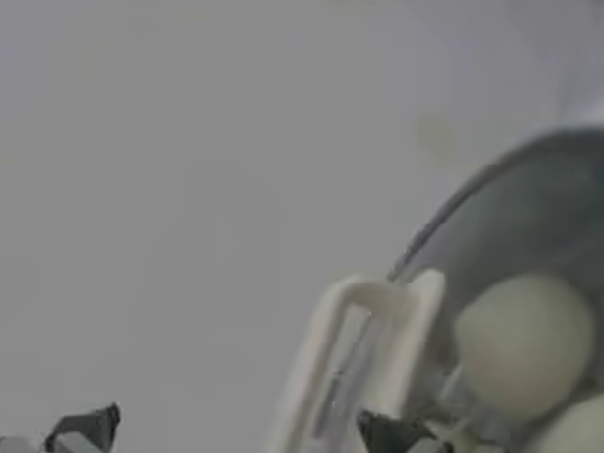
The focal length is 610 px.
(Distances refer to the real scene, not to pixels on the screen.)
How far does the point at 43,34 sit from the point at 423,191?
445 millimetres

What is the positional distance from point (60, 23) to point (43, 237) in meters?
0.228

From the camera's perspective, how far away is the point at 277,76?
69.7 centimetres

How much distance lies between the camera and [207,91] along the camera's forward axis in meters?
0.666

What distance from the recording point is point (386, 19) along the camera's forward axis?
763 millimetres

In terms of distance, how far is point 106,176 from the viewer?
1.997 ft

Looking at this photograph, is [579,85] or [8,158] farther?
[579,85]

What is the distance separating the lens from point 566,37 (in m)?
0.843

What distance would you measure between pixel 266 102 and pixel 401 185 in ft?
0.581

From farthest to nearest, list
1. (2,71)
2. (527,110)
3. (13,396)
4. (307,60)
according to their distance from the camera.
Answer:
(527,110) → (307,60) → (2,71) → (13,396)

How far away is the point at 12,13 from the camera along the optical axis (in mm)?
608

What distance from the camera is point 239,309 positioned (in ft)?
2.046

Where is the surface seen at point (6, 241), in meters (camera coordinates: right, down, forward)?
(-0.287, 0.013, 0.560)

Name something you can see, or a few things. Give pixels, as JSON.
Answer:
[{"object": "lid handle", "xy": [355, 372]}]

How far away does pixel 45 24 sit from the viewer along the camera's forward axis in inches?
24.36

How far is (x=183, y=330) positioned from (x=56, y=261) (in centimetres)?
14.4

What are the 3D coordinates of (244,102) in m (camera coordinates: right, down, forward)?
(-0.065, -0.134, 0.678)

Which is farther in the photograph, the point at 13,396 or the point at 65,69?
the point at 65,69
